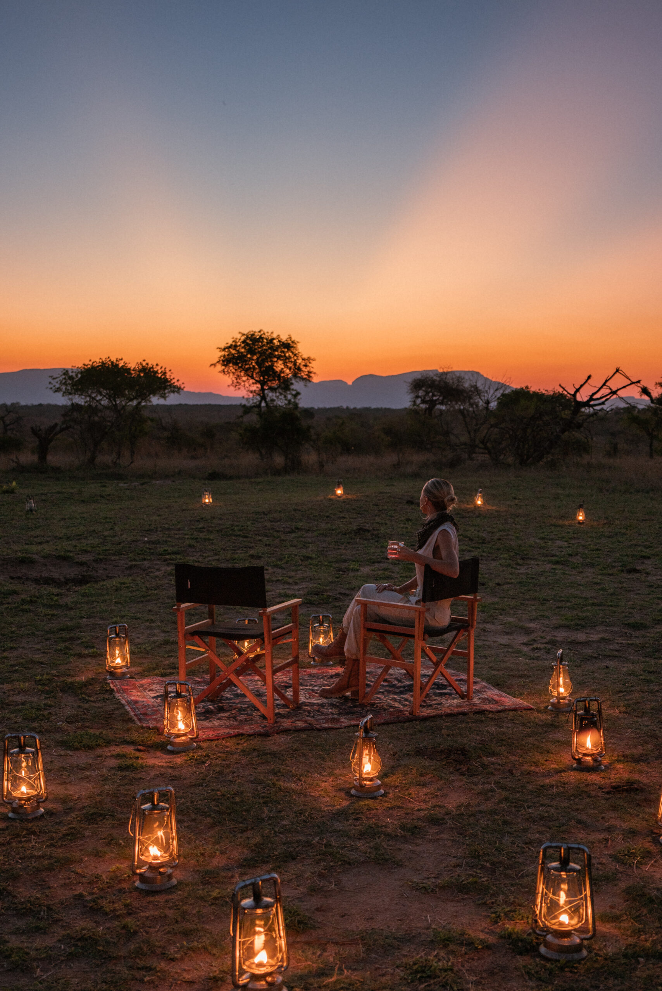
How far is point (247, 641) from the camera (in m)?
5.945
